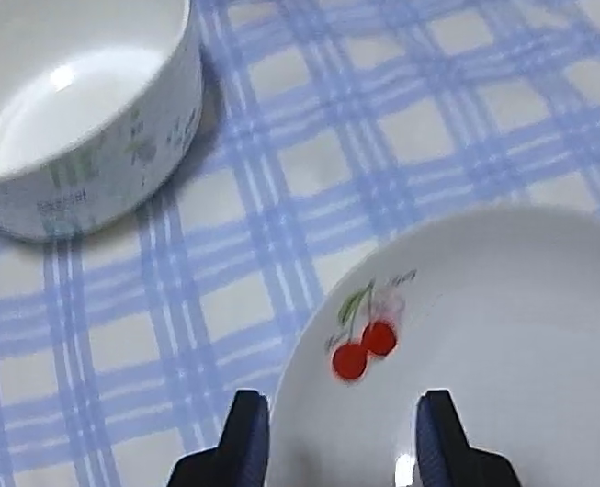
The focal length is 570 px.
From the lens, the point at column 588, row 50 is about 0.26 m away.
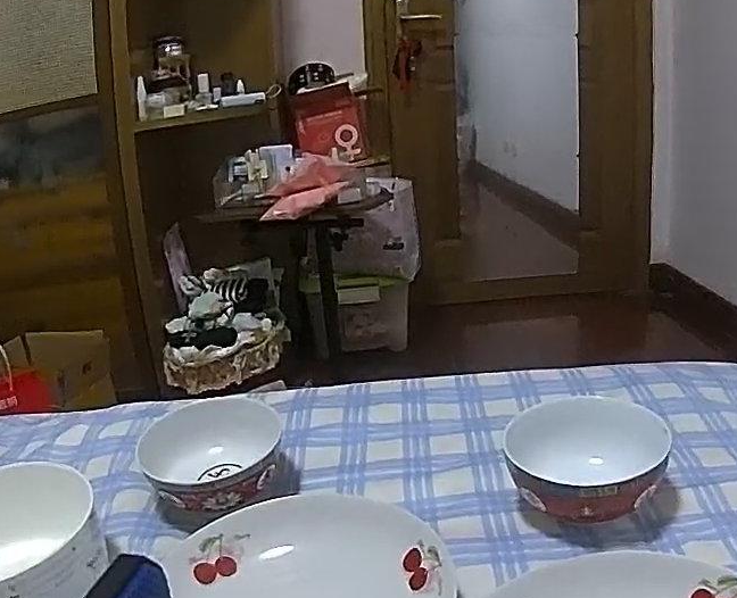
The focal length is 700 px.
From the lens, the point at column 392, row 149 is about 2.11 m away.
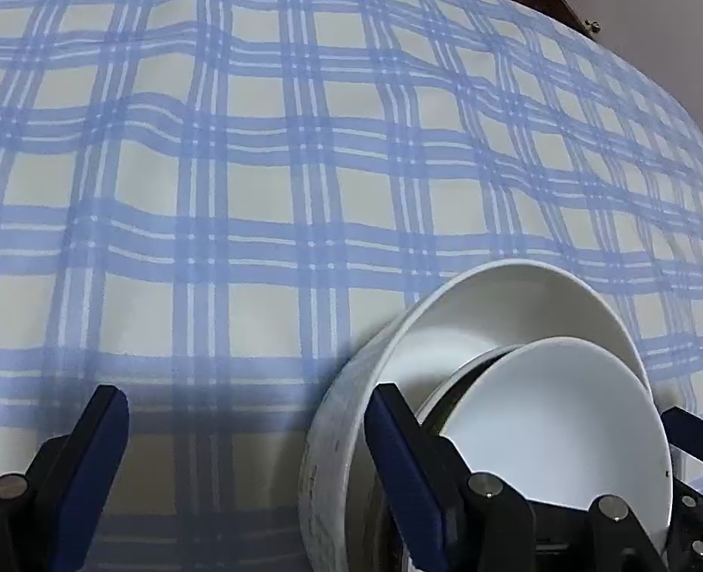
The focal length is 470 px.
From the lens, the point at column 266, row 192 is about 0.19 m away.
